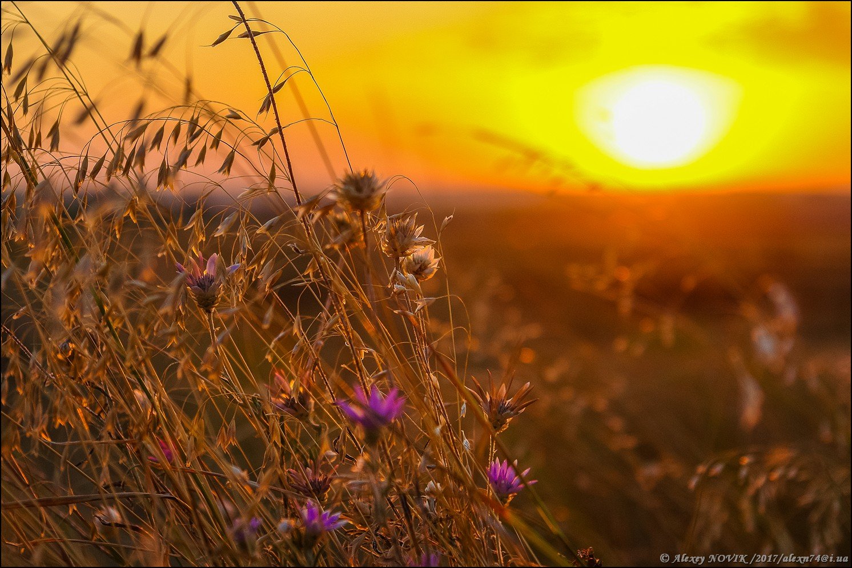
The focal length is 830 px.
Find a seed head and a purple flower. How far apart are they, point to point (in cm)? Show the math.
Seed head: at (502, 402), depth ≈ 44.6 cm
Purple flower: at (374, 408), depth ≈ 38.1 cm
Difference in the image plane ≈ 6.5 cm
Depth difference = 44.6 - 38.1 = 6.5 cm
Total distance = √(difference in the image plane² + depth difference²) = √(6.5² + 6.5²) = 9.2 cm
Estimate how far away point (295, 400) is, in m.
0.42
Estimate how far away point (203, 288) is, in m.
0.46
